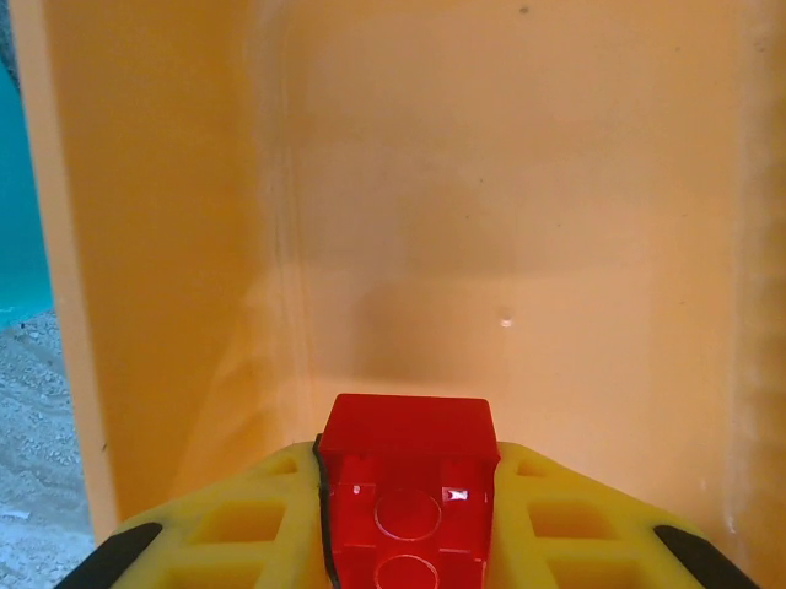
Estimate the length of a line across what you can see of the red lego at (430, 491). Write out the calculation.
Physical size ≈ 2.6 cm
Opposite edges: (321, 491), (493, 491)
Size in pixels = 493 - 321 = 172 px
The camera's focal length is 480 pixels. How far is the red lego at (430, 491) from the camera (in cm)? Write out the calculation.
Distance = focal length * physical size / size in pixels = 480 * 2.6 / 172 = 7.3 cm
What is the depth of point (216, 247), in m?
0.115
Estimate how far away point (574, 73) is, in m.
0.123
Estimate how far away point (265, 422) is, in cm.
13.5
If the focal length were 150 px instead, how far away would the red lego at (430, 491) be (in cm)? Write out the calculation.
Distance = focal length * physical size / size in pixels = 150 * 2.6 / 172 = 2.3 cm
